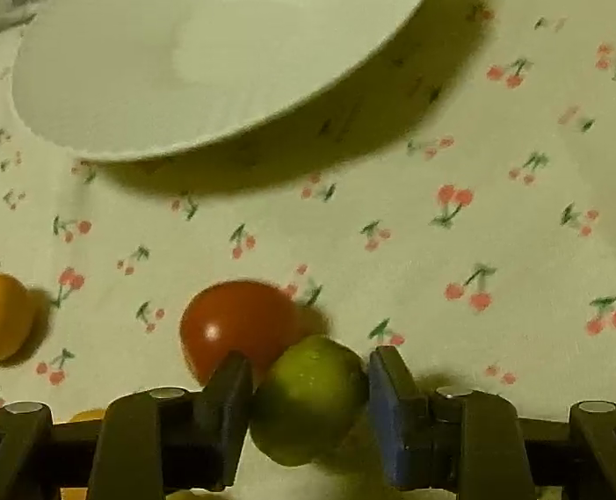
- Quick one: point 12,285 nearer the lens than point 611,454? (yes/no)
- No
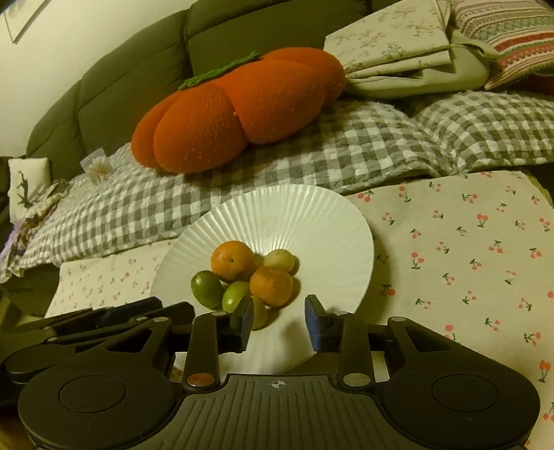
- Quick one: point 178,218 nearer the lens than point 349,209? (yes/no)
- No
